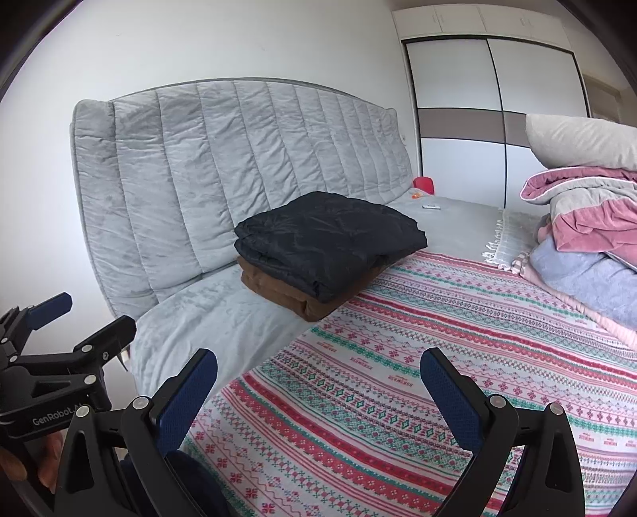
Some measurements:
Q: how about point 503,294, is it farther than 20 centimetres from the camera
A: Yes.
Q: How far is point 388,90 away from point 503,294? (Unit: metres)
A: 1.764 metres.
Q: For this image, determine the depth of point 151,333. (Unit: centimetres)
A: 45.0 centimetres.
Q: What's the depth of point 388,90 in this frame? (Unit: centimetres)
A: 142.8 centimetres.
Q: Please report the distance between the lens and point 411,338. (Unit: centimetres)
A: 41.3 centimetres.
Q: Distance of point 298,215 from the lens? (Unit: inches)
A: 20.9 inches.
